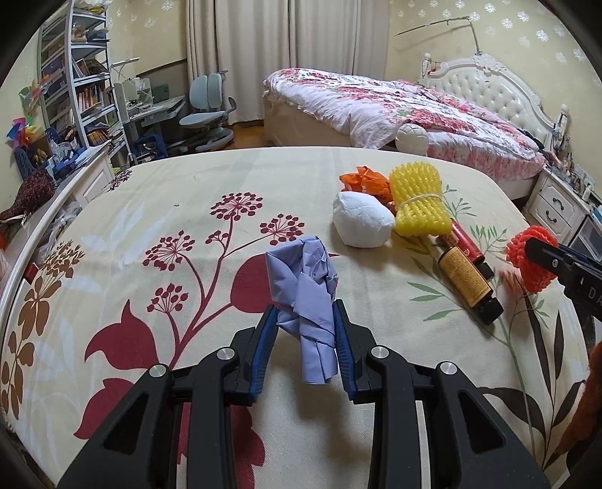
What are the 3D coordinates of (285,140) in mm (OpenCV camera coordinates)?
(-128, -843, 1590)

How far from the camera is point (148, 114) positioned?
1.290 metres

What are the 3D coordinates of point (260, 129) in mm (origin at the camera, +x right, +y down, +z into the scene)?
(-483, -1409, 2348)

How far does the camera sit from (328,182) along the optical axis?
0.880ft

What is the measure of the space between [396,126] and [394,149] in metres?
0.071

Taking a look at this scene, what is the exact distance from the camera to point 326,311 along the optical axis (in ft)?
0.341

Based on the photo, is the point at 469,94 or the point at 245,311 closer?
the point at 245,311

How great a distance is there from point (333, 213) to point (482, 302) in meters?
0.143

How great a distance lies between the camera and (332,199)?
0.242m

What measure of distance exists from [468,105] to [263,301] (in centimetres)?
204.4

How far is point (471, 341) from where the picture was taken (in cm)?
12.7

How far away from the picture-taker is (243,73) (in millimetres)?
1939

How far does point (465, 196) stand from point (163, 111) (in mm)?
2037

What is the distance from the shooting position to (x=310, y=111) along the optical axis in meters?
0.863

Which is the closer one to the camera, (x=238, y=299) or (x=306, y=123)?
(x=238, y=299)

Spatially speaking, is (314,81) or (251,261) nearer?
(251,261)

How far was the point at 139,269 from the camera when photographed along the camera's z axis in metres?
0.174
